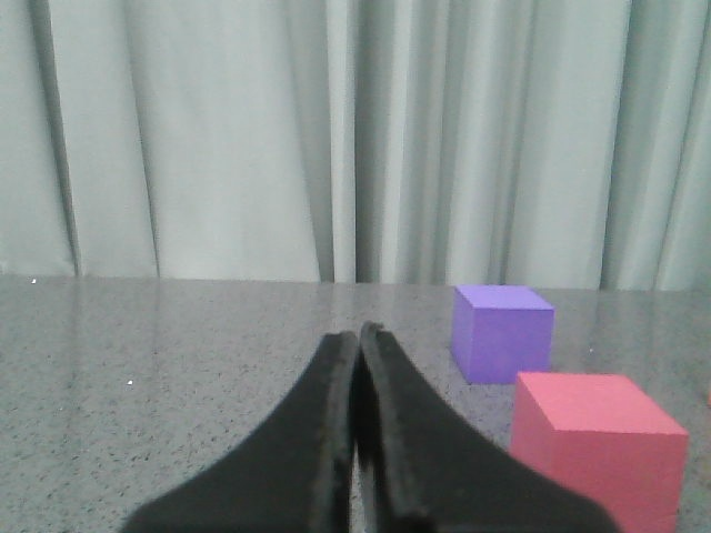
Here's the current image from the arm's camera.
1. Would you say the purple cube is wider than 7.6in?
no
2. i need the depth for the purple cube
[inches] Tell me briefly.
The depth is 16.1in.
